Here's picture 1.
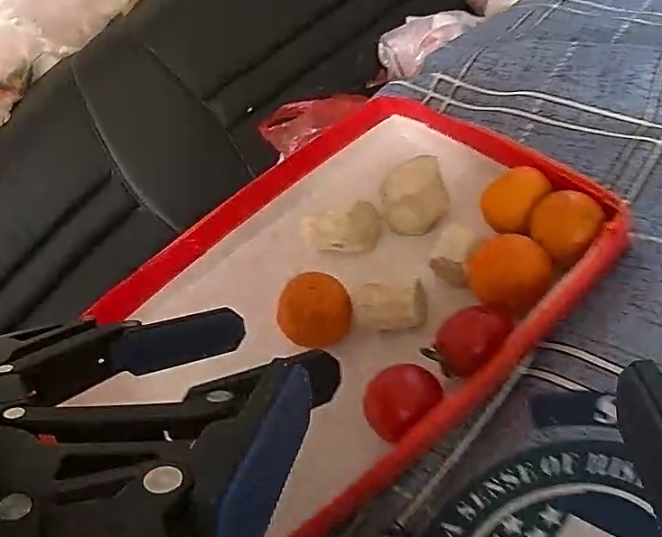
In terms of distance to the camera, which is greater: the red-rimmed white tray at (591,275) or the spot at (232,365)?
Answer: the spot at (232,365)
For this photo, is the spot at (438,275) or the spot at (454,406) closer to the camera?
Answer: the spot at (454,406)
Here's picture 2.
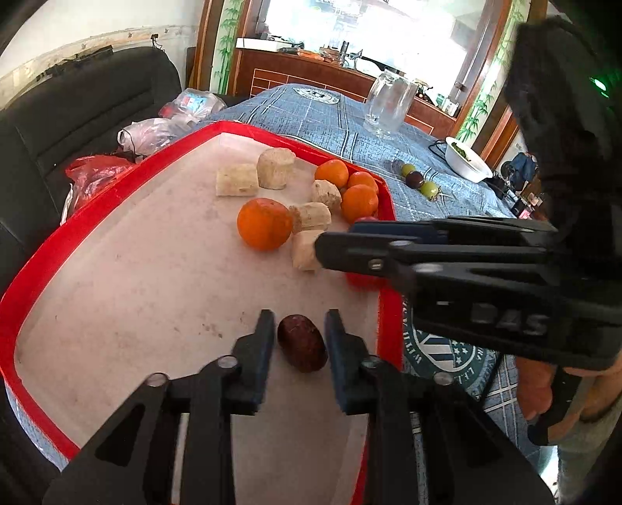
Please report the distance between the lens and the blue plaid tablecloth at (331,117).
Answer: approximately 44.2 cm
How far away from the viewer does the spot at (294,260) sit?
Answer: approximately 15.8 cm
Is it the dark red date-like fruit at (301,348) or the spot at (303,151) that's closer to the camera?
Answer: the dark red date-like fruit at (301,348)
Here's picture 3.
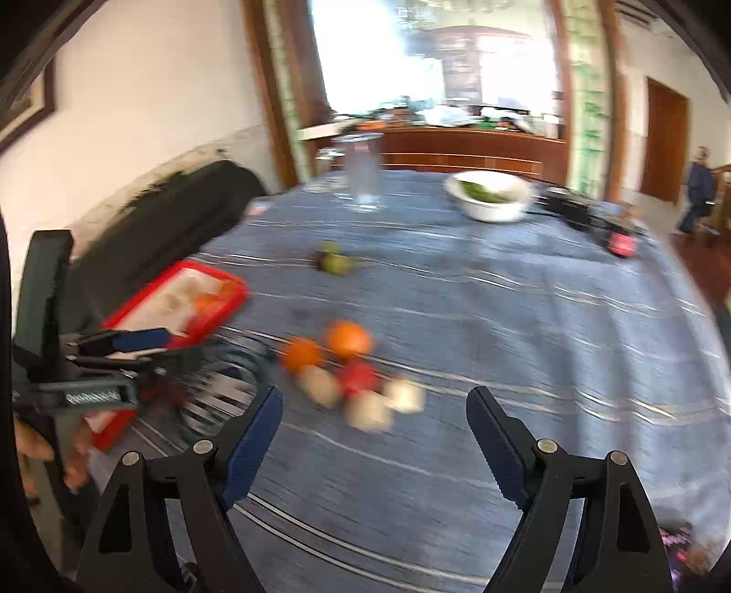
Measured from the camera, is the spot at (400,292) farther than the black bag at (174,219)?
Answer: no
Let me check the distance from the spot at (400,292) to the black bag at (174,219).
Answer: approximately 114.6 cm
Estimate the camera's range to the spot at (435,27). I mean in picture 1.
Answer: approximately 85.1 cm
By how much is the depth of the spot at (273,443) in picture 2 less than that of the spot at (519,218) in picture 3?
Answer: 31.6 cm
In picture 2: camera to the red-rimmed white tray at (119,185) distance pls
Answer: approximately 13.0 cm
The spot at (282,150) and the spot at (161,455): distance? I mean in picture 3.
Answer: approximately 167.0 cm
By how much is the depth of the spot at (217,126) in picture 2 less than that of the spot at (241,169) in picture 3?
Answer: 96.9 cm
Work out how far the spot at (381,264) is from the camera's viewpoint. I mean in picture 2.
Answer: approximately 9.2 cm
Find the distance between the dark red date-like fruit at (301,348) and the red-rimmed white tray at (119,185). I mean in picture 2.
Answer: approximately 16.1 cm
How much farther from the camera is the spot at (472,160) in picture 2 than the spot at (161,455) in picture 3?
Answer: 28.7 cm
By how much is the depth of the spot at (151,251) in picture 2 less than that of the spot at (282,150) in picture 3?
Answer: 126.2 cm
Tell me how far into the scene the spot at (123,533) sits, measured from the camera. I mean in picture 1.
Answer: approximately 6.8 cm
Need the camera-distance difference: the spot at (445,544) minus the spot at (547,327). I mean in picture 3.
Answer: approximately -11.2 cm
